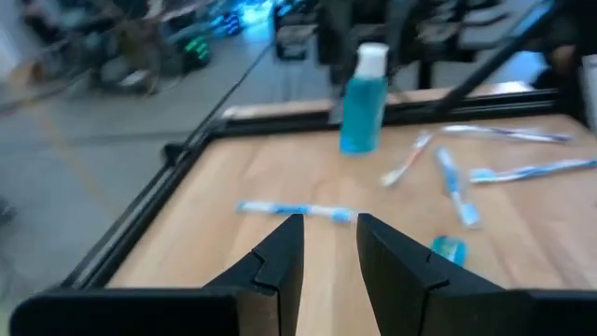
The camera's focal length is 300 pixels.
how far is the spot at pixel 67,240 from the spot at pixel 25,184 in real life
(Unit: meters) roughly 1.130 meters
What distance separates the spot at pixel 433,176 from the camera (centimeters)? roughly 47.0 centimeters
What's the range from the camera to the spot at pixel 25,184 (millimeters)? roughly 2483 millimeters
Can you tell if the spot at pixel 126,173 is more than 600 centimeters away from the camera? no
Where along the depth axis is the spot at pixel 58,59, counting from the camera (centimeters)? roughly 411.1 centimeters
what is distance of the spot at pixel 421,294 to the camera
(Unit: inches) roughly 2.4 inches
